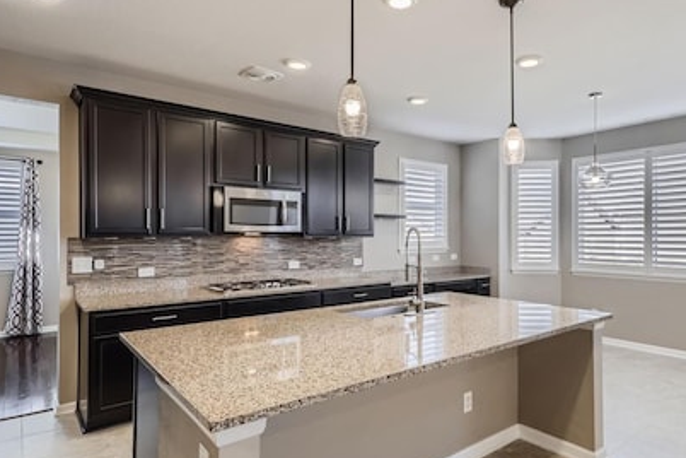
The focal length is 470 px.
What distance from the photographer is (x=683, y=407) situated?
330cm

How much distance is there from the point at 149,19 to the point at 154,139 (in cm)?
108

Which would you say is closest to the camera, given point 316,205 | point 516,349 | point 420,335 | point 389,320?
point 420,335

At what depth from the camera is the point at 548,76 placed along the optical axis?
139 inches

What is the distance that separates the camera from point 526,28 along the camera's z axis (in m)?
2.75

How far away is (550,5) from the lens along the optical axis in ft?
8.13

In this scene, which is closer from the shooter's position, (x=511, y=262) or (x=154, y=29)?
(x=154, y=29)

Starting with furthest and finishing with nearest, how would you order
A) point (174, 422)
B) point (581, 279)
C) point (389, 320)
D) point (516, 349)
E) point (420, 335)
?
point (581, 279)
point (516, 349)
point (389, 320)
point (420, 335)
point (174, 422)

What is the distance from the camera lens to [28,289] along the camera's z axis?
6264mm

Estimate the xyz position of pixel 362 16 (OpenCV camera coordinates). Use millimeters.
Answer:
(129, -1202, 2694)

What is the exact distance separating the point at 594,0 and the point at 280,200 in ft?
9.38

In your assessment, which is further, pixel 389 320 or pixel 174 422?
pixel 389 320

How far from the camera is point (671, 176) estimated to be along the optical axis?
4.66m

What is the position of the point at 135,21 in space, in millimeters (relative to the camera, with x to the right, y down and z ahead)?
(-1182, -1201, 2896)

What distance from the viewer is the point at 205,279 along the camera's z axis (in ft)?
14.1

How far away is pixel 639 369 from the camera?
423 cm

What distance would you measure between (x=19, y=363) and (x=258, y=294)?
9.94 feet

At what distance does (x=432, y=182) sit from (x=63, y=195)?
13.0ft

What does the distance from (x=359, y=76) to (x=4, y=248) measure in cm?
528

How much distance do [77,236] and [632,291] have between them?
545cm

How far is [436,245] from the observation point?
593cm

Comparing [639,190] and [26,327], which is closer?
[639,190]

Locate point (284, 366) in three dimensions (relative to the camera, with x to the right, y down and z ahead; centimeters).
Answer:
(-20, 48, 165)
